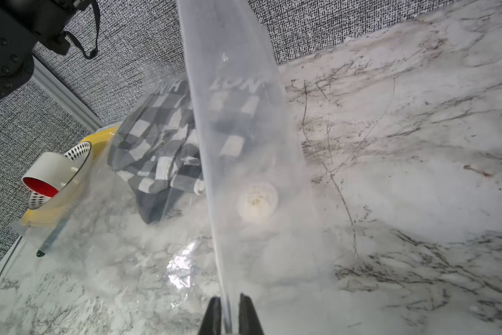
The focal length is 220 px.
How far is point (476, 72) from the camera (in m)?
0.236
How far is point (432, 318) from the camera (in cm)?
15.5
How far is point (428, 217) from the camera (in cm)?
18.8
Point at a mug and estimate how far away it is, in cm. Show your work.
Location: (50, 172)
Endpoints: (35, 191), (65, 156)
Apparent size = sqrt((65 - 35)^2 + (191 - 156)^2) = 46 px
Real size ≈ 11.1 cm
Depth = focal length * real size / apparent size = 220 * 11.1 / 46 = 53.1 cm
